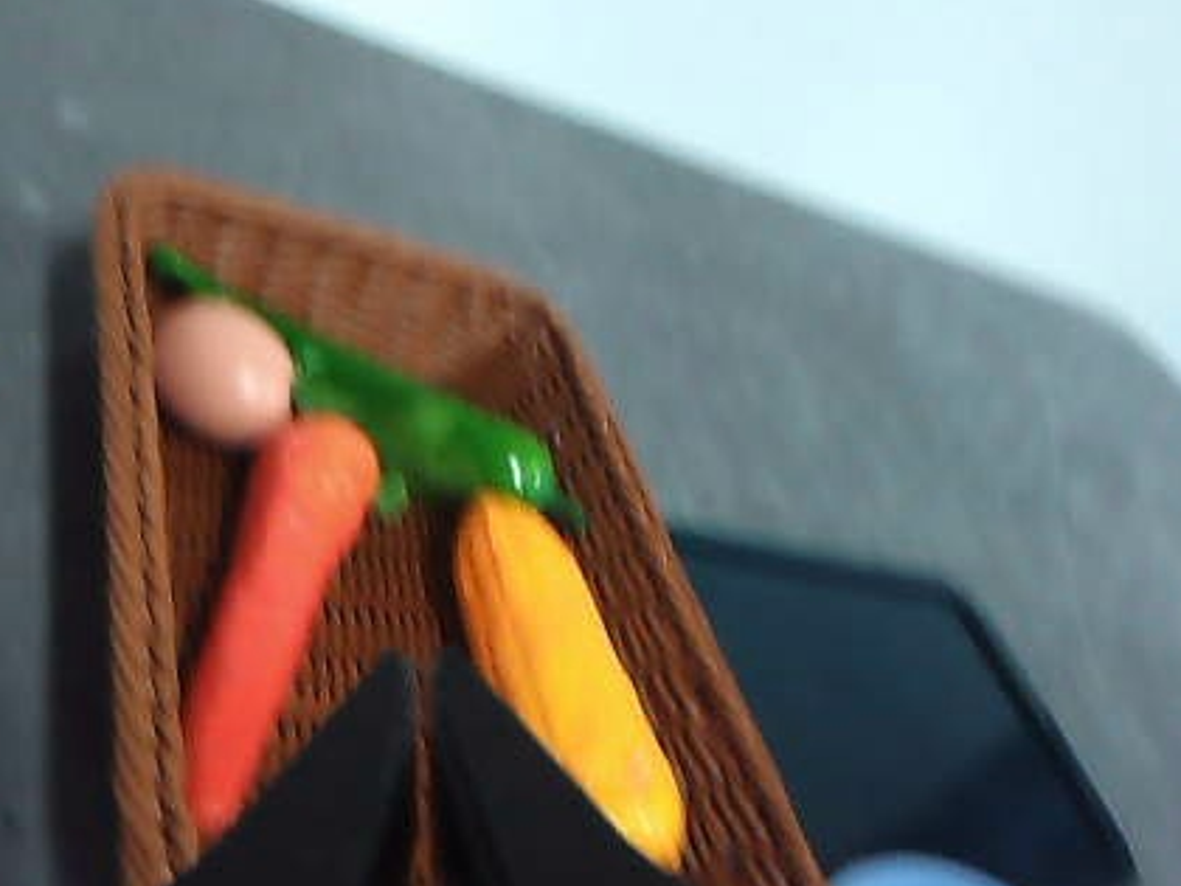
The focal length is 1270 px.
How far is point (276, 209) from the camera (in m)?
0.467
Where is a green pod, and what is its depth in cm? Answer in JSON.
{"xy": [403, 420], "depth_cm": 43.4}
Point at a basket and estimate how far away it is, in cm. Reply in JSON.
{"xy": [147, 628], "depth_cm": 30.0}
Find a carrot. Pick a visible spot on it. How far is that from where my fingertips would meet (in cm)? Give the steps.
Where the fingertips would meet: at (433, 685), depth ≈ 12.3 cm
Carrot: at (271, 578), depth ≈ 35.8 cm
Forward = object depth - fingertip depth = 35.8 - 12.3 = 23.5 cm
Right of the fingertips ≈ -4.4 cm
Down from the fingertips ≈ 2.6 cm
Straight-line distance = √(forward² + right² + down²) = √(23.5² + (-4.4)² + 2.6²) = 24.0 cm
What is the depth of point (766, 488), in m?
0.619
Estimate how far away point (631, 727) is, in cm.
36.4
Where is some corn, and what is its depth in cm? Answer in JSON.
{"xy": [566, 668], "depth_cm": 37.2}
